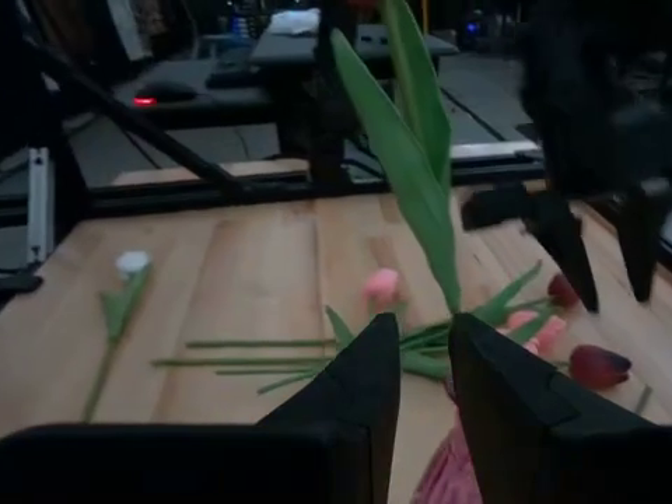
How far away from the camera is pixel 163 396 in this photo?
38.6cm

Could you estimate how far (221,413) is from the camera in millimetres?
365

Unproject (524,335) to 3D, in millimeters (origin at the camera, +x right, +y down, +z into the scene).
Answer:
(154, 68, 358)

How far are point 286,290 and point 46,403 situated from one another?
0.737 ft

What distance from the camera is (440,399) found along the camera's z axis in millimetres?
353

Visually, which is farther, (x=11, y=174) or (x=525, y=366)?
(x=11, y=174)

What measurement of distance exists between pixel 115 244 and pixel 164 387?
0.949 feet

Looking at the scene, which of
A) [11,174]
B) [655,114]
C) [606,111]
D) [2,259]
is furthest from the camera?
[11,174]

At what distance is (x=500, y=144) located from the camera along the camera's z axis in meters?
0.802

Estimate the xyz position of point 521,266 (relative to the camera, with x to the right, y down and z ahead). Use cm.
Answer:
(21.2, 1.7, 49.9)

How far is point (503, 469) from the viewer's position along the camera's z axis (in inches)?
2.95

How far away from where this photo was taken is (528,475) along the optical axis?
0.212 ft

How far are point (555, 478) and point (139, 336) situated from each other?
0.454m

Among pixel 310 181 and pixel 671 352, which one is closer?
pixel 671 352

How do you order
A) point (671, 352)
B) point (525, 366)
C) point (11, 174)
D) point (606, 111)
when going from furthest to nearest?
1. point (11, 174)
2. point (671, 352)
3. point (606, 111)
4. point (525, 366)

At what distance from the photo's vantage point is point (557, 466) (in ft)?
0.184

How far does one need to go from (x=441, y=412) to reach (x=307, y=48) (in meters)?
0.903

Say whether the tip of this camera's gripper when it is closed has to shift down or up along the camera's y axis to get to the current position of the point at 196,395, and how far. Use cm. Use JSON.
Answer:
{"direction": "down", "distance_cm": 9.8}

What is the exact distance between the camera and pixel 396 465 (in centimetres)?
31.0

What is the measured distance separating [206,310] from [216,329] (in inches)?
1.41

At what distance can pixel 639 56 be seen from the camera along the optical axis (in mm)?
244

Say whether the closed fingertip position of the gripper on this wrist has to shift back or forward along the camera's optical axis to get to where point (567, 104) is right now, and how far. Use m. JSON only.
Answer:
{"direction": "forward", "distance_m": 0.163}

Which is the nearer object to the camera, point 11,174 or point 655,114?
point 655,114

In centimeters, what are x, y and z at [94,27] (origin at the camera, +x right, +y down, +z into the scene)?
(-226.2, -212.1, 453.5)

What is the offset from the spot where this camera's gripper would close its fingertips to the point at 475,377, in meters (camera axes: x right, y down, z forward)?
(0.005, 0.006, -0.019)

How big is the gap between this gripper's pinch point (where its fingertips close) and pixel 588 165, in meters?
0.221

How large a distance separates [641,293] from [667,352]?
0.393 ft
